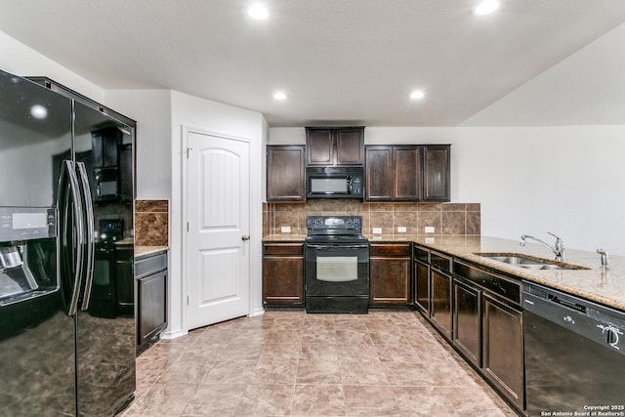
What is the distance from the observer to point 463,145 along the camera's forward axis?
414 centimetres

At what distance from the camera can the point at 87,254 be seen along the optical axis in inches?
56.2

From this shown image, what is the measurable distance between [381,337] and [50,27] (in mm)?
3607

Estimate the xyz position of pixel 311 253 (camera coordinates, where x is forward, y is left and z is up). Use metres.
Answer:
(3.50, 0.02, -0.56)

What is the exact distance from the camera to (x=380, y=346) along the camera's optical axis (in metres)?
2.67

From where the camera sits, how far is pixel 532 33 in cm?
188

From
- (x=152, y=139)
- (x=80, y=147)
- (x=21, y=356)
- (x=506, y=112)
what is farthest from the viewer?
(x=506, y=112)

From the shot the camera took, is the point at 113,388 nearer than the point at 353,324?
Yes

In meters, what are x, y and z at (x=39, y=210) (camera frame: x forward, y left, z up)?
(1.25, 1.21, -0.01)

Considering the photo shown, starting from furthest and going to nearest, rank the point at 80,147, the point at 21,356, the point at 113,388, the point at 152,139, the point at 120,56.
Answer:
the point at 152,139, the point at 120,56, the point at 113,388, the point at 80,147, the point at 21,356

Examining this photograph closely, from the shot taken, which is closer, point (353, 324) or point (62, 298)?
point (62, 298)

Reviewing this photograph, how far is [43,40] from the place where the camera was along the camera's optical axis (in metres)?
2.01

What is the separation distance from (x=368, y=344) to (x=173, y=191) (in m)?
2.44

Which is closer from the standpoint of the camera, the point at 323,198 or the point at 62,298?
the point at 62,298

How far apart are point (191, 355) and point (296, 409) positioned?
117 cm

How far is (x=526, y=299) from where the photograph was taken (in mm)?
1645

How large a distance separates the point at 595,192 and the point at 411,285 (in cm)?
303

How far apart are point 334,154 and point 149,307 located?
269 cm

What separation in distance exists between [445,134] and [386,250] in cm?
201

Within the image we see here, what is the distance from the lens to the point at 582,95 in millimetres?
3012

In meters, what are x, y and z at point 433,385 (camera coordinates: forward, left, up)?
(2.08, -0.89, -1.30)

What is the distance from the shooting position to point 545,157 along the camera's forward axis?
4.05 metres

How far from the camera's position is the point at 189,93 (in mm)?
2916
